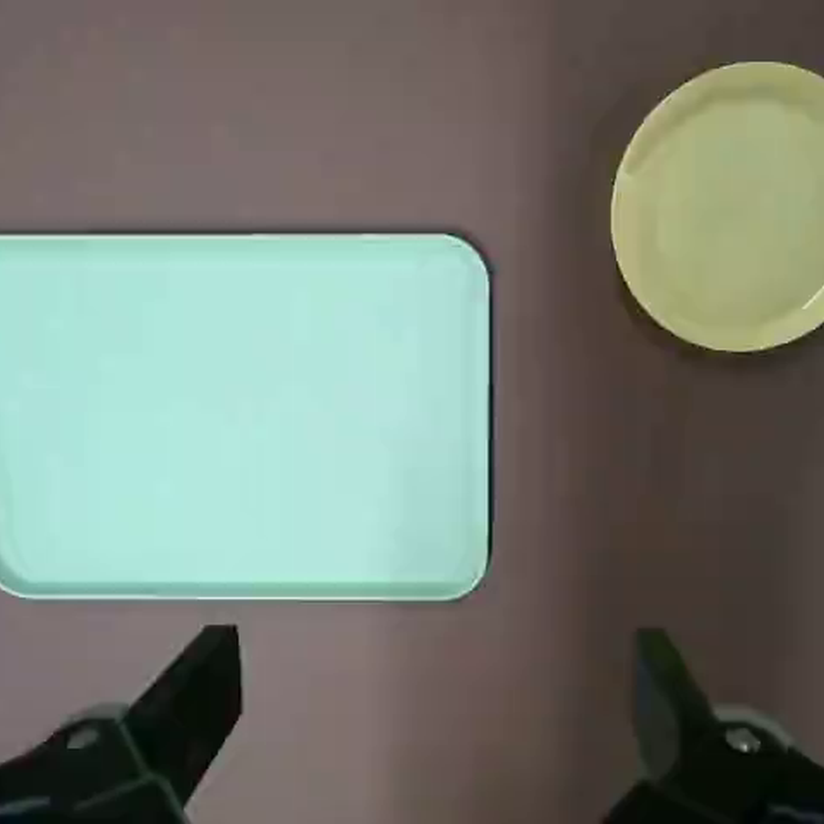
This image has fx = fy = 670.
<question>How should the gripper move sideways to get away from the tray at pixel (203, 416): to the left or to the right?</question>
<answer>Right.</answer>
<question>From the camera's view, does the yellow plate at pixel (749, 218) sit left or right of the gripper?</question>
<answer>Right.</answer>
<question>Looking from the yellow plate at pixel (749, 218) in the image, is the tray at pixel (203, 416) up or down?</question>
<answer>Down.</answer>
